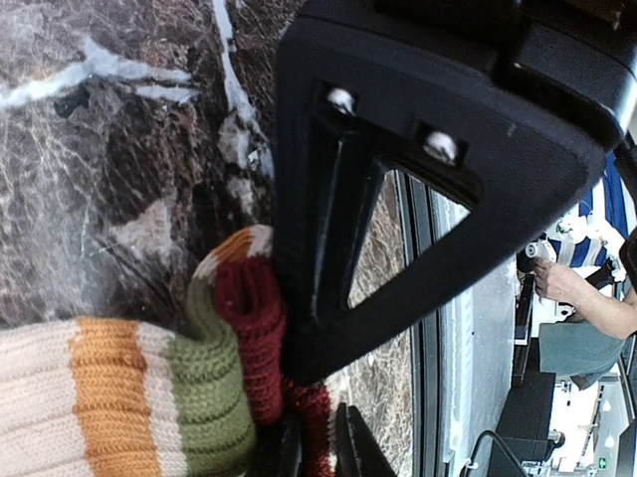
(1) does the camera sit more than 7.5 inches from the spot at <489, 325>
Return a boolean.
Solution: True
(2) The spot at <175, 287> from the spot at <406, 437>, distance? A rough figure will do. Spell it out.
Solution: Seven inches.
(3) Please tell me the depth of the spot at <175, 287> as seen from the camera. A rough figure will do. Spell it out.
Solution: Three inches.
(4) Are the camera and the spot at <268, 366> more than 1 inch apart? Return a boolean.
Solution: True
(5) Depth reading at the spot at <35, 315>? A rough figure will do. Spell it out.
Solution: Two inches.
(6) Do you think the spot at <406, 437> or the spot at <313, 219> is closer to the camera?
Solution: The spot at <313, 219>.
